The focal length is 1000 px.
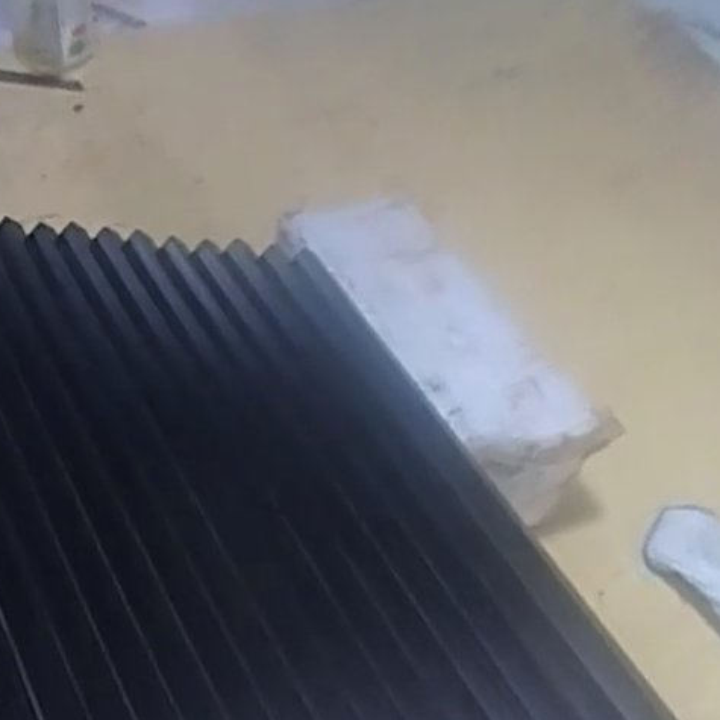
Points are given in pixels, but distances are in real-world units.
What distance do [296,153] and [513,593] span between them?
1.636 ft

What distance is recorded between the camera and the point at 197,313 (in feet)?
1.922

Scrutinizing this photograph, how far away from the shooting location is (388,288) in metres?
0.619

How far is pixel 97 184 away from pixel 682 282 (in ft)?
1.560

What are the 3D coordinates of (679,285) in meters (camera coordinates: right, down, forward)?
(0.247, -0.054, 0.852)

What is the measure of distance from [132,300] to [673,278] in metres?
0.465

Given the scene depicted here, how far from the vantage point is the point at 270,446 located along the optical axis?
1.672 ft

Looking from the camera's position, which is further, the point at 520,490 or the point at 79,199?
the point at 79,199

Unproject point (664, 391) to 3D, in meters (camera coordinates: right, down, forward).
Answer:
(0.217, 0.026, 0.772)

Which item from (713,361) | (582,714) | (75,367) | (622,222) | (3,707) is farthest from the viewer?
(622,222)

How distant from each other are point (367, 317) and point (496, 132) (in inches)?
14.71

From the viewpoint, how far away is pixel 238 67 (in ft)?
2.933

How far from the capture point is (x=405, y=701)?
0.432 meters

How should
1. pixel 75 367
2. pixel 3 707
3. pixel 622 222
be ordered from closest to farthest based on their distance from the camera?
pixel 3 707
pixel 75 367
pixel 622 222

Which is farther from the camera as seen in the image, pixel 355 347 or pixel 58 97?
pixel 58 97

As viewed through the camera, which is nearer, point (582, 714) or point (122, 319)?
point (582, 714)

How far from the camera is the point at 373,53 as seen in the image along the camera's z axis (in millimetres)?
920

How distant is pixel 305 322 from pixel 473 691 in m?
0.236

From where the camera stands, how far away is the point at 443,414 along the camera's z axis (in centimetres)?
54.7

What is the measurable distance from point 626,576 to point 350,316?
228mm

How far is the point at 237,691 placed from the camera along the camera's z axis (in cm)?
42.2

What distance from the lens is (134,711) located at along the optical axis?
15.89 inches

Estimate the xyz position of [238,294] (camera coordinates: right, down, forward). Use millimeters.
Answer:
(-72, -38, 599)
